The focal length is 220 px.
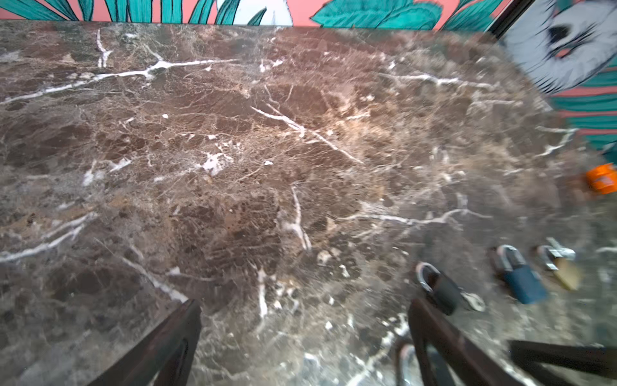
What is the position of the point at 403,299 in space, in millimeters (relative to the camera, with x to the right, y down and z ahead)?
(109, 113, 231)

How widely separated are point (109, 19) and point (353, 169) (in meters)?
0.430

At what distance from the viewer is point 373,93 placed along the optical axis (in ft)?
1.191

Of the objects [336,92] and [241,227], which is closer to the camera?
[241,227]

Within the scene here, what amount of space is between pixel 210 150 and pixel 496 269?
37.8 centimetres

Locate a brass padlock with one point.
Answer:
(562, 271)

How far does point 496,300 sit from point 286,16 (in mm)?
525

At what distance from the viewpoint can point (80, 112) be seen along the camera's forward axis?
0.245m

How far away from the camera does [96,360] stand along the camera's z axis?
0.165 meters

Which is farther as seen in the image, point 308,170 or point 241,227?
point 308,170

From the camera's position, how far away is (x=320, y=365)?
0.192 m

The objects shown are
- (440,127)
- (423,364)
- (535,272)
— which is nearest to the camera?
(423,364)

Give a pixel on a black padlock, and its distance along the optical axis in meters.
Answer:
[438,292], 0.230 meters

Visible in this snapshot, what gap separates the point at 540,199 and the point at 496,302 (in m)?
0.200

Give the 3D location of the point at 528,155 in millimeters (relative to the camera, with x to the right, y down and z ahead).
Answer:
(396, -49, 377)

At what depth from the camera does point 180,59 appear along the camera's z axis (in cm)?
30.6

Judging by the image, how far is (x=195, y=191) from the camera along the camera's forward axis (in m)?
0.234

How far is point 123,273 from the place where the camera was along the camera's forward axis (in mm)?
191

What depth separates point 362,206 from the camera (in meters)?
0.268
